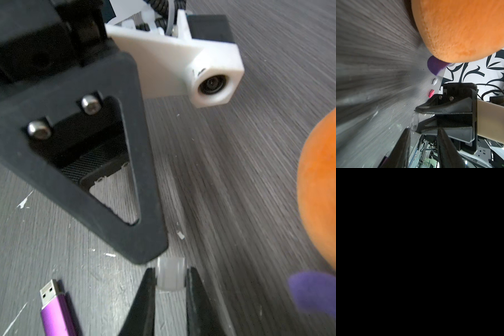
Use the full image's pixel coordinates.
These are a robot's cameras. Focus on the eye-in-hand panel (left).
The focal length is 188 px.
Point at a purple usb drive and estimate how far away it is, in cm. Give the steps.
Pixel: (56, 311)
Edges: (40, 315), (67, 306)
Apparent size = sqrt((67 - 40)^2 + (315 - 306)^2) = 28 px
Real size ≈ 1.9 cm
Depth = focal length * real size / apparent size = 188 * 1.9 / 28 = 12.8 cm
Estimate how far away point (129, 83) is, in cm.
8.0
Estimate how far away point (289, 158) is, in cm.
14.0
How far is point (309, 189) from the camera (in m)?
0.077
